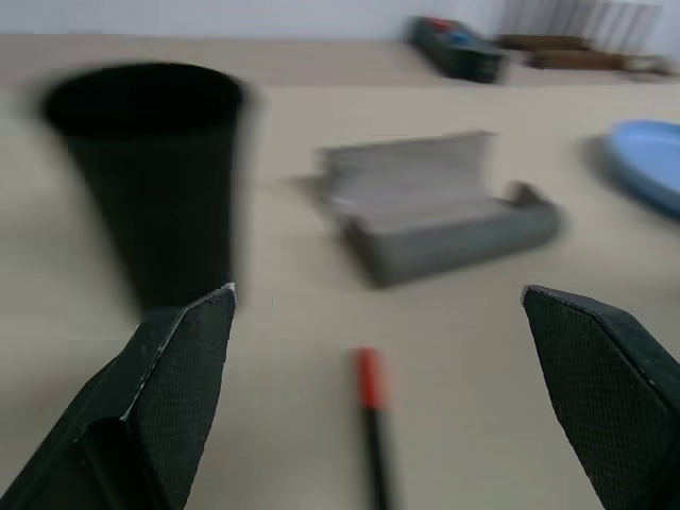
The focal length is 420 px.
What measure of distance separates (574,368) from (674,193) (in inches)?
14.22

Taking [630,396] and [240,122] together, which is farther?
[240,122]

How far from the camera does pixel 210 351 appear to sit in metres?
0.088

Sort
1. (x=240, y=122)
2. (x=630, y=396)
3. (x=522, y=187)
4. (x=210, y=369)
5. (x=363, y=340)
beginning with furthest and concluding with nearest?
(x=522, y=187), (x=363, y=340), (x=240, y=122), (x=210, y=369), (x=630, y=396)

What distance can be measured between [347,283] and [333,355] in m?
0.056

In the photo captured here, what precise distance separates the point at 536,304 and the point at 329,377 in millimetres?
133

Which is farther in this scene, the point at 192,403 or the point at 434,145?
the point at 434,145

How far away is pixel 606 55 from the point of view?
0.729 m

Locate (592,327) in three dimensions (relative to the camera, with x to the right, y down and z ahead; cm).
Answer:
(4.6, 1.3, 7.5)

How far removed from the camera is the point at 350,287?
261 millimetres

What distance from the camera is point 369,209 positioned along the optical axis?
320mm

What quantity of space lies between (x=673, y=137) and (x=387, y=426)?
48.4cm

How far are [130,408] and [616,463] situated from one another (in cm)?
7.7

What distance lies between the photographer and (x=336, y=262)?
27.6 cm

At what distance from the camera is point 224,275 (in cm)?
21.6

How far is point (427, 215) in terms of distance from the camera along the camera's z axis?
32.2 centimetres

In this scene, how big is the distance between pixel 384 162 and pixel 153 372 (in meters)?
0.285

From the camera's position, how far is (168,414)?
0.067 metres

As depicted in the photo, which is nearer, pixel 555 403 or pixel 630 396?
pixel 630 396

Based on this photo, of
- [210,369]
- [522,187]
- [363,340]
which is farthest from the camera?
[522,187]

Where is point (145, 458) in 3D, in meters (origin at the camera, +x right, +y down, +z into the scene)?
(-0.029, 0.029, 0.060)

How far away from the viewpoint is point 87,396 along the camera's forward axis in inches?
2.37

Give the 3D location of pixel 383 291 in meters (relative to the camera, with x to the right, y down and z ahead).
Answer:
(0.027, 0.021, 0.260)
